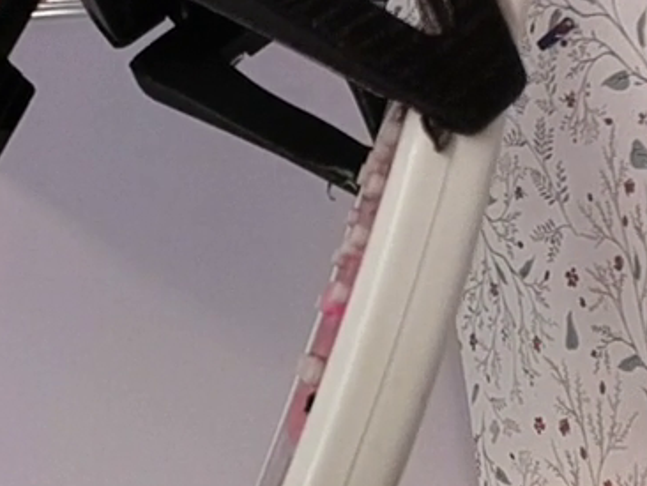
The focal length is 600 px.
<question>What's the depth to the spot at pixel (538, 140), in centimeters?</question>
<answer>Estimated at 50.3 cm.</answer>
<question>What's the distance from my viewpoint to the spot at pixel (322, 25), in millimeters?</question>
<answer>Estimated at 83 mm.</answer>
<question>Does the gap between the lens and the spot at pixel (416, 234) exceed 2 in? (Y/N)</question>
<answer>Y</answer>
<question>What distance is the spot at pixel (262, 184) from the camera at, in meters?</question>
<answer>Looks like 0.731 m.</answer>
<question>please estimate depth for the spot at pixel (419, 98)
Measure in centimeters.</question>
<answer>The camera is 8.6 cm from the spot at pixel (419, 98).</answer>
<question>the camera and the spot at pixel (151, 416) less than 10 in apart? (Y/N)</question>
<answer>N</answer>
